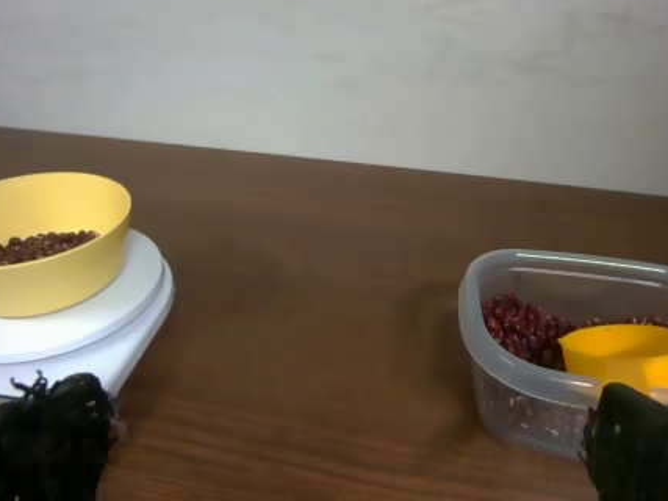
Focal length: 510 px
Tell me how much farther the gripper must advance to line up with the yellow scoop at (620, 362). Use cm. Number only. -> 12.1
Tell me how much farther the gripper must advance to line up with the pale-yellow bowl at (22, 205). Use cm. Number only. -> 26.1
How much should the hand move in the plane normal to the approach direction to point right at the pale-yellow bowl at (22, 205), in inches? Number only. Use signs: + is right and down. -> -9.5, 2.8
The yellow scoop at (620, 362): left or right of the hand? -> right
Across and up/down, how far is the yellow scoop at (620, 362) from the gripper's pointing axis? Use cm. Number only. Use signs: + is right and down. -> 12.7, 9.2
